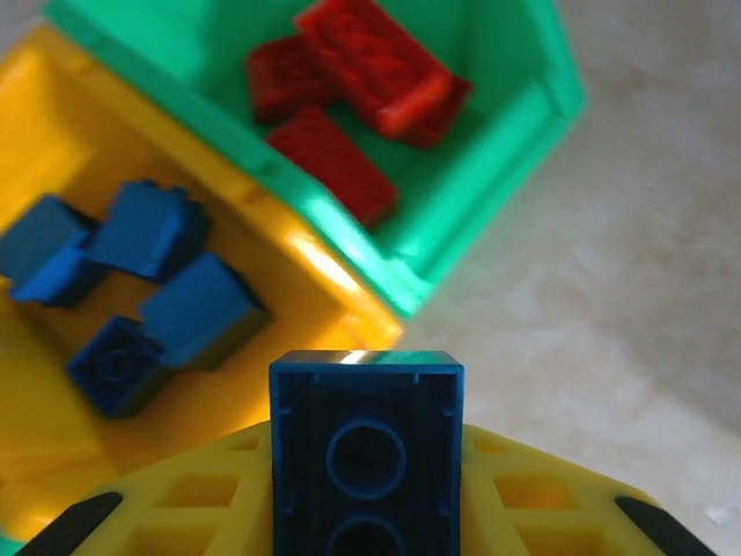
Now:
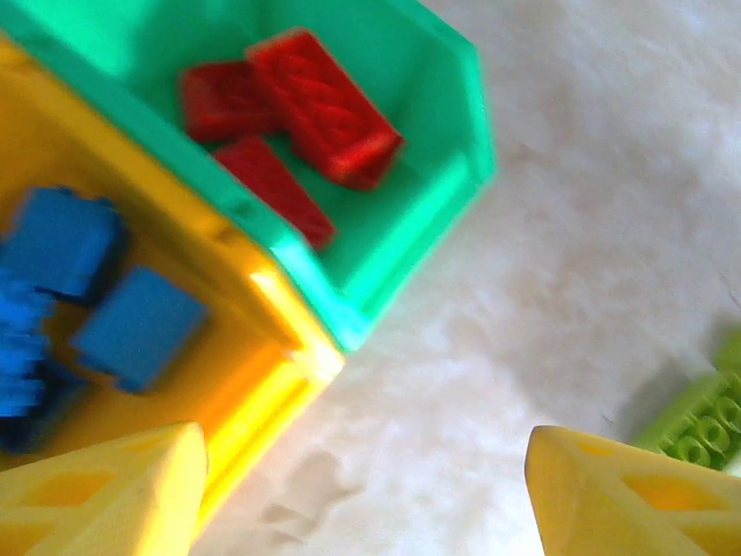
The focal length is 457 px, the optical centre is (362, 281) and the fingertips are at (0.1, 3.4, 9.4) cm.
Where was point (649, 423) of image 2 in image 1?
out of view
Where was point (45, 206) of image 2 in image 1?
[131, 198]
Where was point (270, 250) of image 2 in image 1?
[297, 208]
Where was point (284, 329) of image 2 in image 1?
[329, 292]
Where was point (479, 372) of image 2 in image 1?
[580, 343]
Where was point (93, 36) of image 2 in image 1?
[162, 37]
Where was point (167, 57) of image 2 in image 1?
[235, 47]
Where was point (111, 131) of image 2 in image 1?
[156, 113]
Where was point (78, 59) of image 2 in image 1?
[132, 55]
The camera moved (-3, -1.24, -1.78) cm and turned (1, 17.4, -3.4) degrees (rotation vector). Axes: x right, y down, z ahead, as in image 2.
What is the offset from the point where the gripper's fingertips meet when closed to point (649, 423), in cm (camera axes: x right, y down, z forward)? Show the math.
Match in image 1: out of view, so can't triangulate
Estimated depth ≈ 23.9 cm
Right of the camera ≈ 15.2 cm
Down from the camera ≈ 7.5 cm
Offset = (right, down, depth) - fingertips = (15.2, 7.5, 23.9) - (0.1, 3.4, 9.4) = (15.1, 4.1, 14.5) cm
Would closing now pinch that exact spot? no
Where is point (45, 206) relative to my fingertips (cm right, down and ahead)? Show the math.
Match in image 1: (131, 198)
Lens distortion: small
Corrected for the turn = (131, 198) rotated by (-1, -17.4, 3.4) degrees = (-74, 166)
Parallax in x = -74 - 45 = -119 px
Pixels from centre = -74 - 362 = -436 px
Depth = (focal length × move right - pixels from centre × move ahead) / parallax = (457 × (-3) - (-436) × (-1.78)) / (-119) = (-1371 - 776.08) / (-119) = -2147.08 / (-119) = 18.0 cm
Right of the camera = (x - centre x) × depth / focal length = (45 - 362) × 18.0 / 457 = -12.5 cm
Down from the camera = (y - centre y) × depth / focal length = (206 - 281) × 18.0 / 457 = -3.0 cm
Offset = (right, down, depth) - fingertips = (-12.5, -3.0, 18.0) - (0.1, 3.4, 9.4) = (-12.6, -6.4, 8.6) cm
Would closing now pinch that exact spot? no
